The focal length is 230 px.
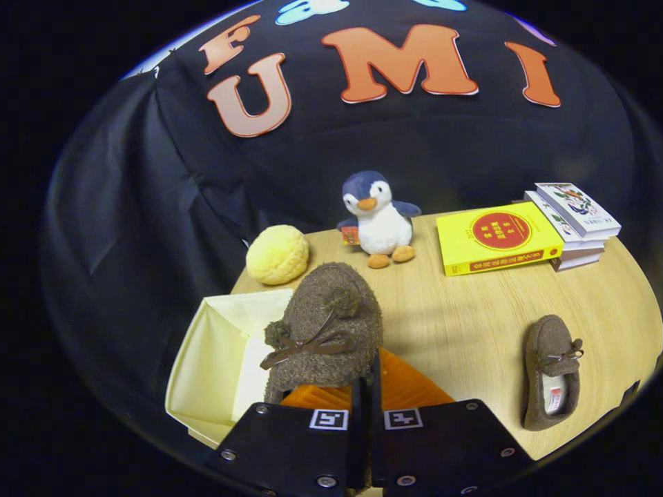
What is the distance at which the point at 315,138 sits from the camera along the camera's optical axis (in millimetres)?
598

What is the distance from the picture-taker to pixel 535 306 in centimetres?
26.8

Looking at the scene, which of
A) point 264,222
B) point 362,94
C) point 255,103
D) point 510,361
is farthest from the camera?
point 264,222

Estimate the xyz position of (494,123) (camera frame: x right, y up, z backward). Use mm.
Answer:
(404, 390, -388)

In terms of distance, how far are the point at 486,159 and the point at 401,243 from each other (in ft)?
1.257

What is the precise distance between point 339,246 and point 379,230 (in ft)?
0.589

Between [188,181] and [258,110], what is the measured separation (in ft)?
1.515

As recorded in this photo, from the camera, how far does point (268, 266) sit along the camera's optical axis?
0.515m

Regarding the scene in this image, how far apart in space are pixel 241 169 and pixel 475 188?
2.679ft

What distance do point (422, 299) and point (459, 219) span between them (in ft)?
0.815

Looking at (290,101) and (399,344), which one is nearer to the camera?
(399,344)

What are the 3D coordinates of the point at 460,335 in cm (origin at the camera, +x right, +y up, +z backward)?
(20.5, -16.5, -30.0)

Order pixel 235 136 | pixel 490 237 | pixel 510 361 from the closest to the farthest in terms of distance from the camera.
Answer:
pixel 510 361 → pixel 490 237 → pixel 235 136

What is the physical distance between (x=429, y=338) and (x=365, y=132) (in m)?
0.585

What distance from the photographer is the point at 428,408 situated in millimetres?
57

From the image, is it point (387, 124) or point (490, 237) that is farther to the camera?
point (387, 124)

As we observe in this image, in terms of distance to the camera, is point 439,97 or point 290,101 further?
point 290,101

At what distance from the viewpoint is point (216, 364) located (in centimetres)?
30.9

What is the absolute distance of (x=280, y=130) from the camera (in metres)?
0.605

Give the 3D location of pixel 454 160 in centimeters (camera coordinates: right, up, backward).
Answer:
(32.5, 28.6, -51.5)

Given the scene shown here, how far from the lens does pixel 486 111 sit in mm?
372

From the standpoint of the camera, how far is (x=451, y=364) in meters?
0.266

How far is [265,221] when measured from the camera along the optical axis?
3.170 feet
